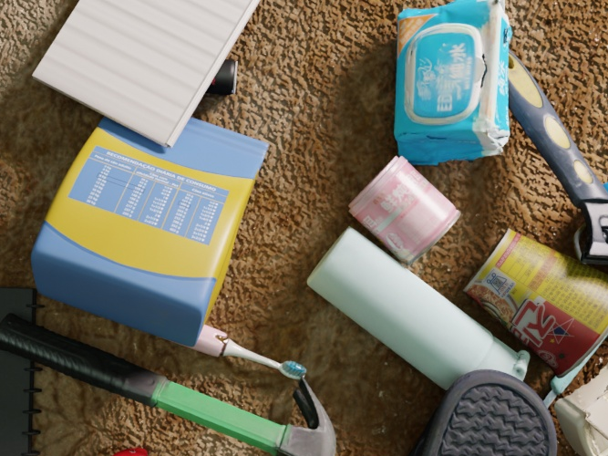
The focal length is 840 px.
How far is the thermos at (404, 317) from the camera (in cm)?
74.6
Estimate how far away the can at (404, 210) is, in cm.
74.4
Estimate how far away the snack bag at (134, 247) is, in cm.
74.6
